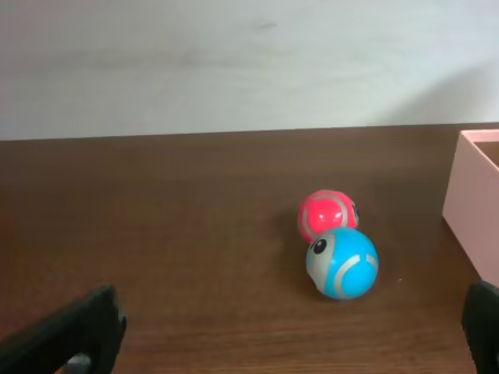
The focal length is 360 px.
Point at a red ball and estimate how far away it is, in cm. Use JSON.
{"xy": [329, 213], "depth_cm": 32.9}
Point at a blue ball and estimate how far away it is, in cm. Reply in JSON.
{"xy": [343, 259], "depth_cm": 27.5}
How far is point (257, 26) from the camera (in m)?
0.55
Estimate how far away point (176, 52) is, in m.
0.56
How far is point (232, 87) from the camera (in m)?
0.59
